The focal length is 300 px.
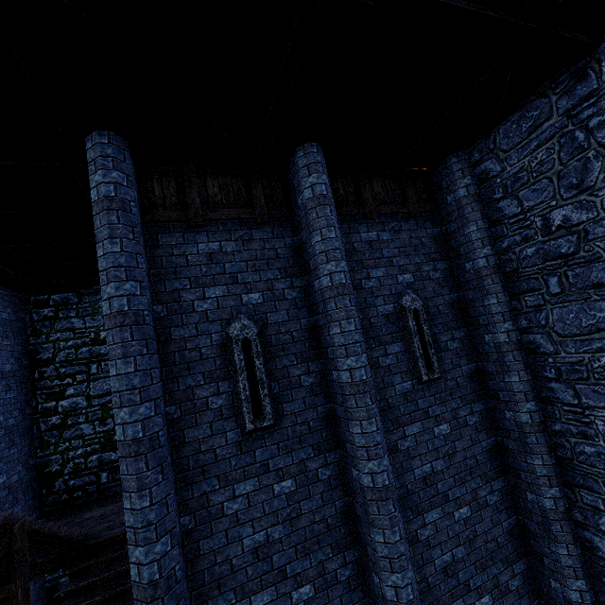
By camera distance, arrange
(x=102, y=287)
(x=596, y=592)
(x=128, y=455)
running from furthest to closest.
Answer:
(x=596, y=592)
(x=102, y=287)
(x=128, y=455)

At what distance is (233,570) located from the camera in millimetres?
4258

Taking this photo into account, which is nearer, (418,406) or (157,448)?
(157,448)

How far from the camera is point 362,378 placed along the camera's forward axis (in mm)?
4539

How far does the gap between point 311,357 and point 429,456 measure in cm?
292

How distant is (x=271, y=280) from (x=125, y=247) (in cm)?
224

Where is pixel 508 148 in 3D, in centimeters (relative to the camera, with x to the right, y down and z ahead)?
(376, -281, 554)

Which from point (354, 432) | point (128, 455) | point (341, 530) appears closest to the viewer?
point (128, 455)

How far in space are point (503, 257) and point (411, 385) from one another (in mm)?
3058

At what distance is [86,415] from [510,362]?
12094 millimetres

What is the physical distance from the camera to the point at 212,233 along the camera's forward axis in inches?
199

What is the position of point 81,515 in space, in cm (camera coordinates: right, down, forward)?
(-634, 613, 870)

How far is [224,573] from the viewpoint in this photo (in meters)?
4.21

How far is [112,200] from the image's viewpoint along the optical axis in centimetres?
388

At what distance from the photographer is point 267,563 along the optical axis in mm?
4410

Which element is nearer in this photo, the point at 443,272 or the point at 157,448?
the point at 157,448

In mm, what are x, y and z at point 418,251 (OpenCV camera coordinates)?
(2454, -1072, 6410)

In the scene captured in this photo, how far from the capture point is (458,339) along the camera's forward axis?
6312mm

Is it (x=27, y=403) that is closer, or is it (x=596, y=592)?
(x=596, y=592)

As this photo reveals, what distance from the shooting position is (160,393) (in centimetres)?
392

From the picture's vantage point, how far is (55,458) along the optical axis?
948 cm

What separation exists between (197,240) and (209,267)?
482 mm

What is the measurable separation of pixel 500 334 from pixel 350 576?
490 centimetres
